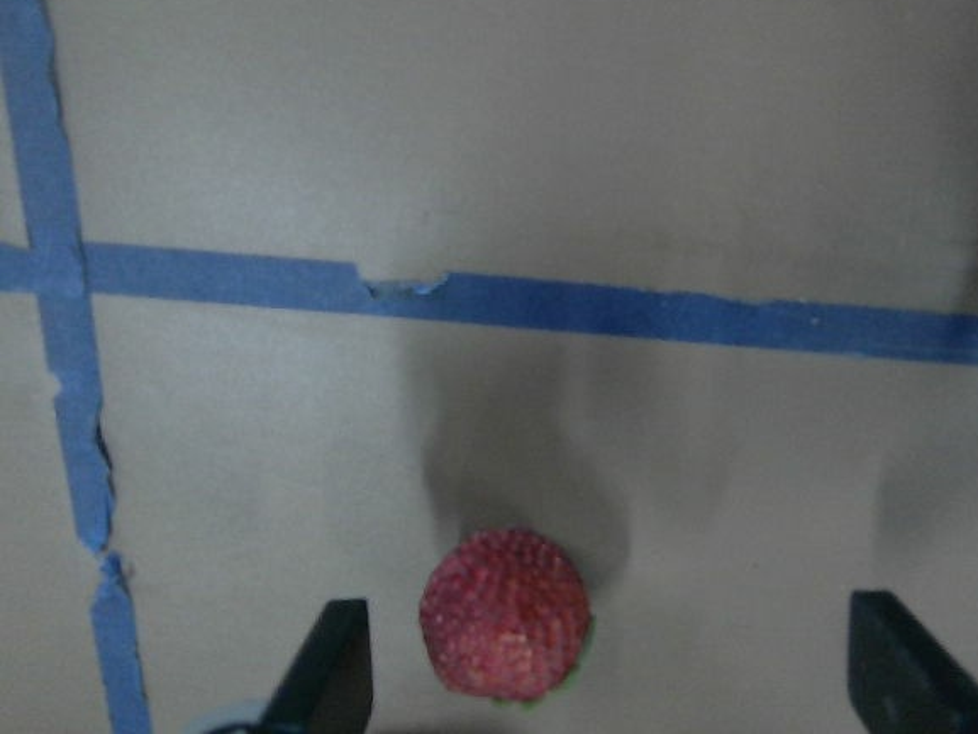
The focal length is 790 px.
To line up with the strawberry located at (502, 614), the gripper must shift left.
